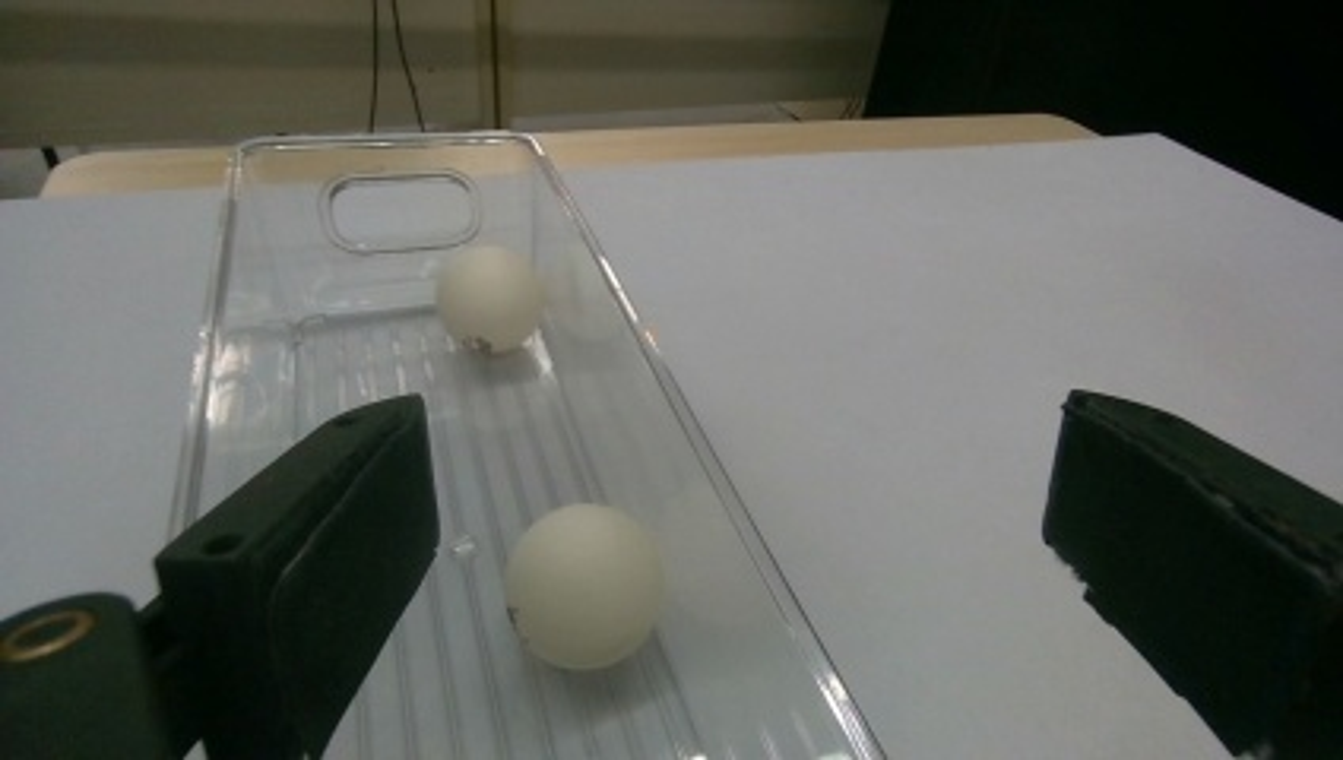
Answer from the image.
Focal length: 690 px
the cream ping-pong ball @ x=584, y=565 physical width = 1.5 in.
